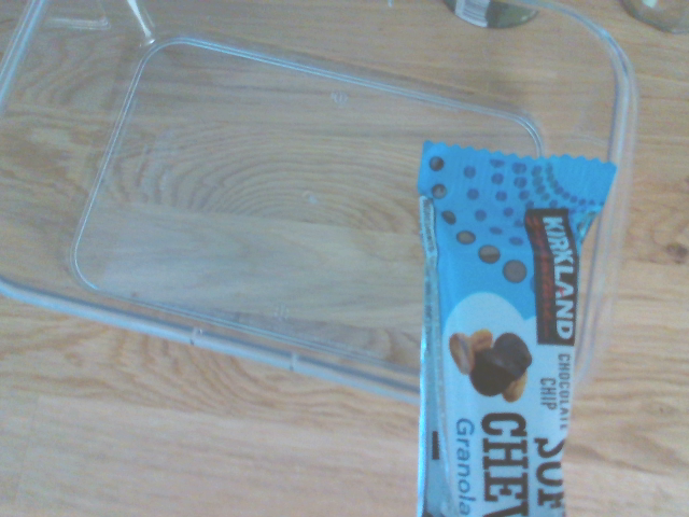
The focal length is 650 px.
the spot at x=617, y=249 camera depth (centimeters) ... 35.7
viewer distance to the spot at x=393, y=378 (centimeters) ... 34.0
the spot at x=373, y=37 vs the spot at x=650, y=491 farther ... spot at x=373, y=37
the spot at x=256, y=383 distance from viewpoint (centimeters) ... 33.9
depth reading for the spot at x=64, y=233 (centimeters) ... 36.2
the spot at x=670, y=111 camera distance (centimeters) ... 38.0
measured distance the spot at x=617, y=249 to the spot at x=373, y=37 (centimeters) ... 18.7
